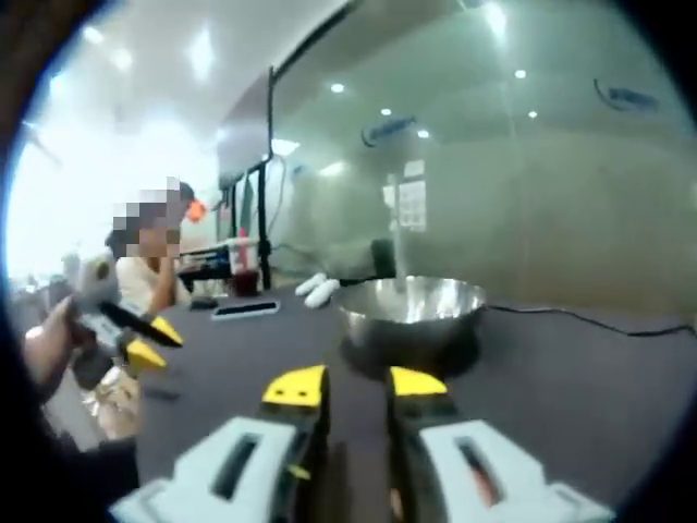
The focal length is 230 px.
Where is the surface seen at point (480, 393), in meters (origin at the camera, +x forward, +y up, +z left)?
(0.190, -0.138, -0.131)

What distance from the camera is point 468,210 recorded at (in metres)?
0.54

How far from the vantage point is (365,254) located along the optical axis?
0.87 meters

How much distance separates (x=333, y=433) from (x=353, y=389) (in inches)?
2.74

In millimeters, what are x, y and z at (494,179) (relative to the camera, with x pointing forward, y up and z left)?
(459, 207, -334)

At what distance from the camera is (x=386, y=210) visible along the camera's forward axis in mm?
752

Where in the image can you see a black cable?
(584, 318)

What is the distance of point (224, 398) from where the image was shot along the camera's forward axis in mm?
197

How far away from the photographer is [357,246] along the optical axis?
2.904ft

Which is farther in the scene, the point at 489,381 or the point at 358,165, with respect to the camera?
the point at 358,165

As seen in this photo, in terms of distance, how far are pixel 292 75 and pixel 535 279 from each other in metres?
1.61

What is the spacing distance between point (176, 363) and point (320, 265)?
2.860 ft

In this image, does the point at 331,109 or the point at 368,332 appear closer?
the point at 368,332

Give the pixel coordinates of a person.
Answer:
(146, 278)

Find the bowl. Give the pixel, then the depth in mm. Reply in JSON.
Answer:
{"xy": [412, 308], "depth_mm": 343}

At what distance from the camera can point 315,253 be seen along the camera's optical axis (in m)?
1.11

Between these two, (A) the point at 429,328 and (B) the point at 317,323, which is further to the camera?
(B) the point at 317,323

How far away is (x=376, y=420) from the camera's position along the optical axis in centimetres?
17.9

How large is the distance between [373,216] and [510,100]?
59.1cm

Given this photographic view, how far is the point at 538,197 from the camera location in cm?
37.9
